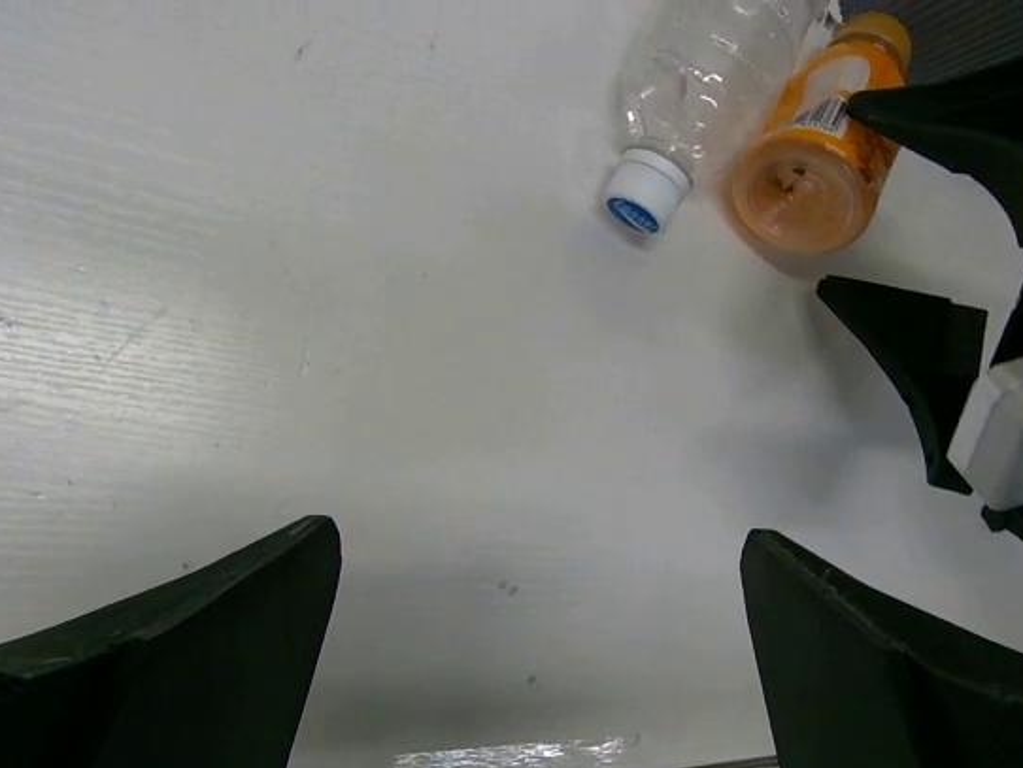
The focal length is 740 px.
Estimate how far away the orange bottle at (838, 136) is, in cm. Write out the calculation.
Actual size ≈ 5.4 cm
Endpoints: (782, 100), (887, 167)
Size in the image = √((887 - 782)² + (167 - 100)²) = 125 px
Depth = focal length × actual size / size in the image = 740 × 5.4 / 125 = 32.0 cm
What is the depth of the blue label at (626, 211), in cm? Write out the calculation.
Actual size ≈ 2.3 cm
Endpoints: (608, 201), (657, 230)
Size in the image = √((657 - 608)² + (230 - 201)²) = 57 px
Depth = focal length × actual size / size in the image = 740 × 2.3 / 57 = 29.9 cm
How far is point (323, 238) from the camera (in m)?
0.26
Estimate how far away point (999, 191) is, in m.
0.24
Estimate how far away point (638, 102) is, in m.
0.33
